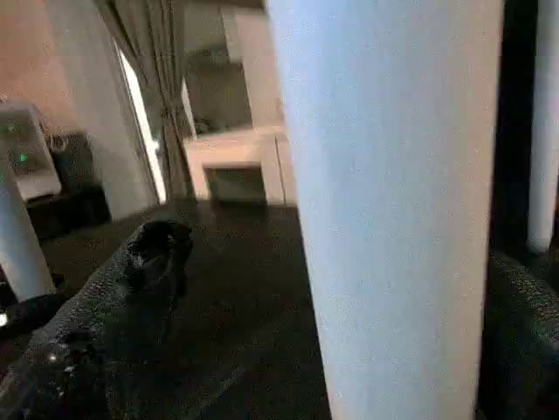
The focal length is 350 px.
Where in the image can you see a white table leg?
[393, 211]

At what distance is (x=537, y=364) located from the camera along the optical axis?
56 millimetres

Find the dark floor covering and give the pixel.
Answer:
(237, 289)

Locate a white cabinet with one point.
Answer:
(238, 164)
